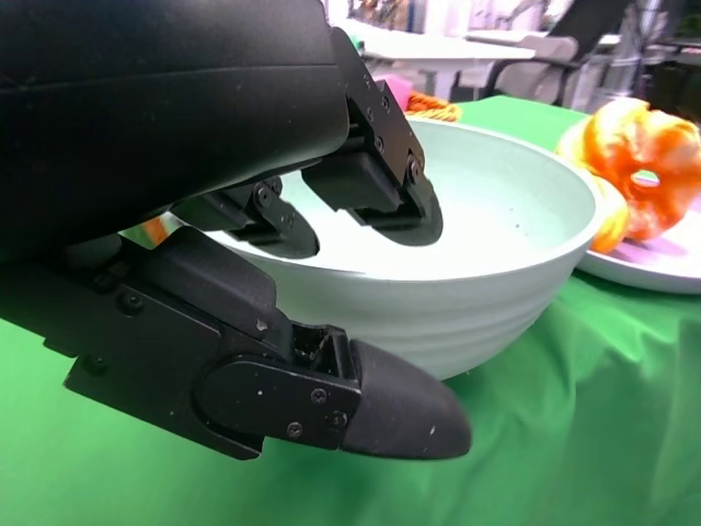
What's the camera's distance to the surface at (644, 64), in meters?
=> 2.318
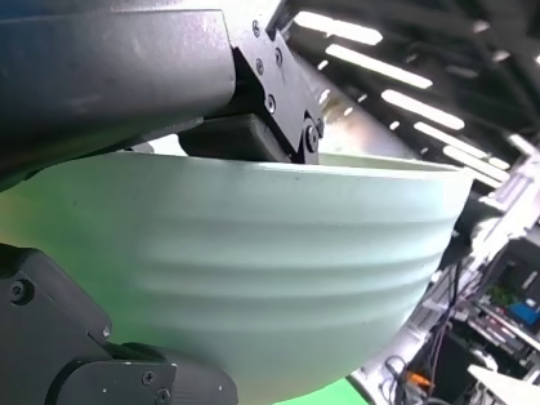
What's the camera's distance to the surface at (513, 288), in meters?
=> 3.153
